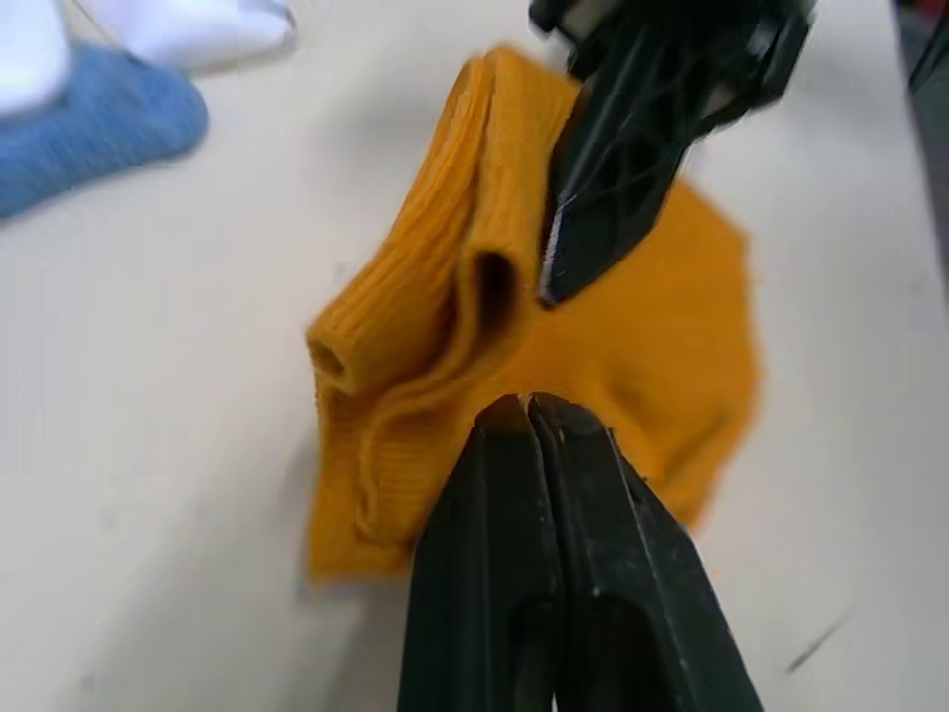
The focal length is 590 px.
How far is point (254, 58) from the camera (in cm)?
21.6
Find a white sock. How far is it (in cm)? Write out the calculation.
Pixel: (189, 36)
Opposite edges: (110, 35), (289, 35)
Size in pixels = 289 - 110 = 179 px
Actual size ~ 6.2 cm
Distance = focal length * actual size / size in pixels = 590 * 6.2 / 179 = 20.4 cm
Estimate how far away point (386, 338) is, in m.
0.081
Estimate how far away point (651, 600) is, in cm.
5.6
